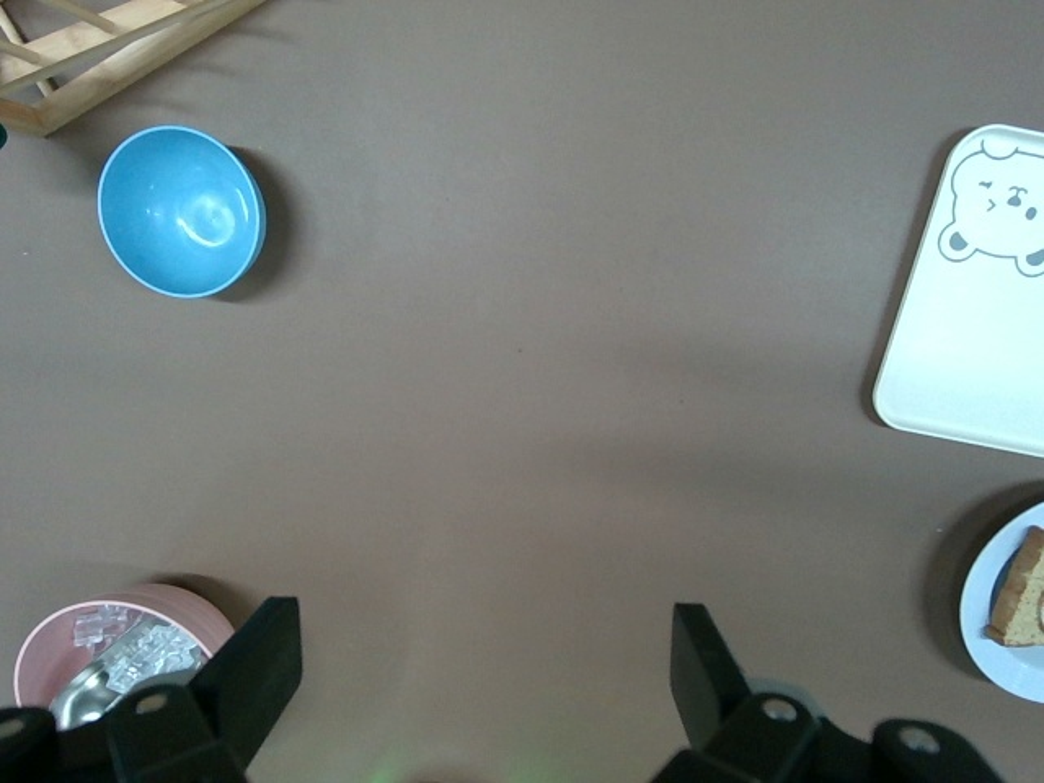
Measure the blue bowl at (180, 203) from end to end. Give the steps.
Actual size ≈ 13.4 cm
Edges: (123, 267), (234, 156)
Size in the image = √((234 - 123)² + (267 - 156)²) = 157 px
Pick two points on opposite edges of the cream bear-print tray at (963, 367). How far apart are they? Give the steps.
Actual size ≈ 26.2 cm
Edges: (959, 142), (959, 439)
Size in the image = 439 - 142 = 297 px
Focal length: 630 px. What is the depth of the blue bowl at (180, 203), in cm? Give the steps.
Distance from the camera = focal length × actual size / size in the image = 630 × 13.4 / 157 = 53.8 cm
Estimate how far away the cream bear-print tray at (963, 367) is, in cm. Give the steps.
Distance from the camera = focal length × actual size / size in the image = 630 × 26.2 / 297 = 55.6 cm
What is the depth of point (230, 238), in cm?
55.2
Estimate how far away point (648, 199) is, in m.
0.550
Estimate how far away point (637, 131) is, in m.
0.539
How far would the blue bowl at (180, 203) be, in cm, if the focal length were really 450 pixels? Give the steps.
Distance from the camera = focal length × actual size / size in the image = 450 × 13.4 / 157 = 38.4 cm
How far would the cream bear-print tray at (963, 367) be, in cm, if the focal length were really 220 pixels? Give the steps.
Distance from the camera = focal length × actual size / size in the image = 220 × 26.2 / 297 = 19.4 cm
